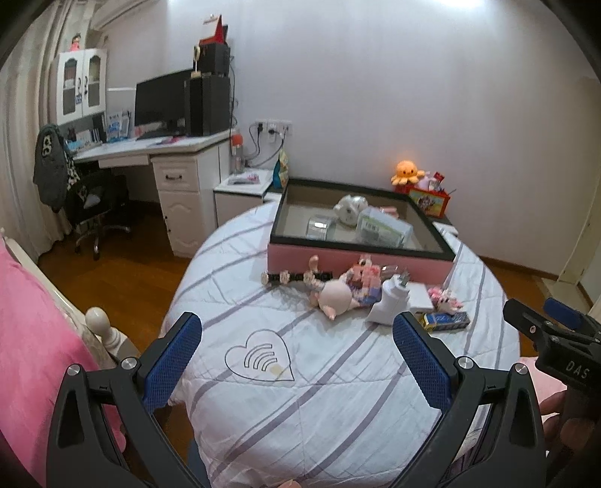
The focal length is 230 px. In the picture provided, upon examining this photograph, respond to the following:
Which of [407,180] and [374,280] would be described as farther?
[407,180]

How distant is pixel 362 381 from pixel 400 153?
1.470 m

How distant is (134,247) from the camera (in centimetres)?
141.4

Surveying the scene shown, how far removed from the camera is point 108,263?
4.095 ft

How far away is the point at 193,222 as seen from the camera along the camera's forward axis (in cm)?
122.1

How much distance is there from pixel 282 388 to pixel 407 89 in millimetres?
1572

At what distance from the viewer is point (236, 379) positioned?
0.188 metres

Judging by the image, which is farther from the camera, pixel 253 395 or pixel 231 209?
pixel 231 209

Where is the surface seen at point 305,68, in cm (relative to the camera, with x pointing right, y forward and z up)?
(6.4, 109.8, 108.9)

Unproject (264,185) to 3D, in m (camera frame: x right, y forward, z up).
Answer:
(-0.179, 1.304, 0.359)

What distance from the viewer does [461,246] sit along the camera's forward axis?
42.0cm

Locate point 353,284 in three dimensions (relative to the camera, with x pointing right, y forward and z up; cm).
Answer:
(7.3, 28.0, -4.6)

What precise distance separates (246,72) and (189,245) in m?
1.174

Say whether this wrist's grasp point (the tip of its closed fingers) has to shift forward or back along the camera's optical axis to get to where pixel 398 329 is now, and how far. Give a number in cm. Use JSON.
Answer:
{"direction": "back", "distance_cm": 2.9}

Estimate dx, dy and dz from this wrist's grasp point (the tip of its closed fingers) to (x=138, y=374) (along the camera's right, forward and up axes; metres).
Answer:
(-0.053, -0.074, -0.009)

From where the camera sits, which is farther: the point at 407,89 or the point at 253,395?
the point at 407,89

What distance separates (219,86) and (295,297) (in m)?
1.329

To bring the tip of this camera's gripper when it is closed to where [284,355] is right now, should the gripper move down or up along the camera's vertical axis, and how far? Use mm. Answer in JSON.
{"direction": "down", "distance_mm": 74}

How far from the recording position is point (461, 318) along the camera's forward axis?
0.244m

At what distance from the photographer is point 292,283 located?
302mm

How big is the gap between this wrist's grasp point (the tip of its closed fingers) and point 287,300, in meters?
0.151

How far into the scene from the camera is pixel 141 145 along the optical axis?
1.062 meters

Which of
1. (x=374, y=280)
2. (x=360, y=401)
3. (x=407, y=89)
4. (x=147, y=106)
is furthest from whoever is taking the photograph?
(x=147, y=106)

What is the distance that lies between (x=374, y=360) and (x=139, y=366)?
220 mm

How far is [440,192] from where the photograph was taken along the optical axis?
121.1 centimetres

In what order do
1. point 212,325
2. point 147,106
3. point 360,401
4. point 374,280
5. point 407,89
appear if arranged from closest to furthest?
1. point 360,401
2. point 212,325
3. point 374,280
4. point 407,89
5. point 147,106

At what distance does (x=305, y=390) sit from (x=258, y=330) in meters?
0.084
